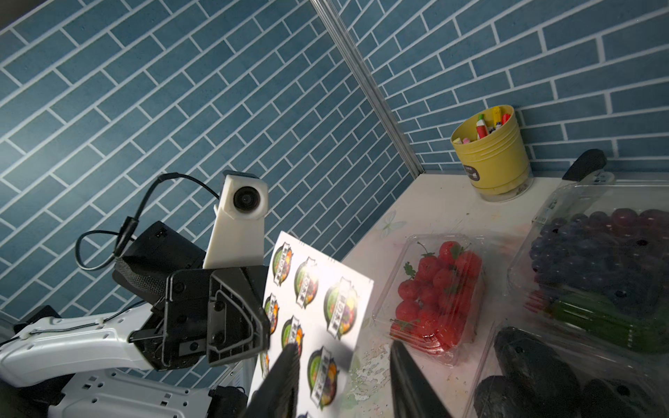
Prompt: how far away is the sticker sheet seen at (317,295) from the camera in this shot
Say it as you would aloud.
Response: One hundred sixteen millimetres

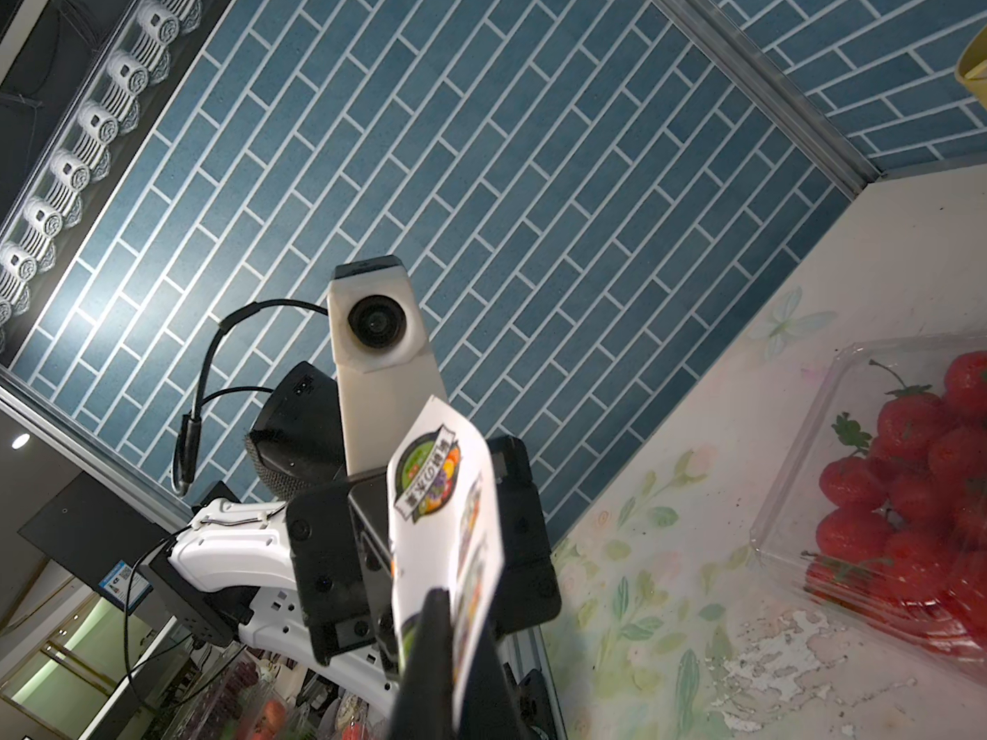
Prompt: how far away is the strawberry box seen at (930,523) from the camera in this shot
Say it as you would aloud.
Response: Two hundred ninety-four millimetres

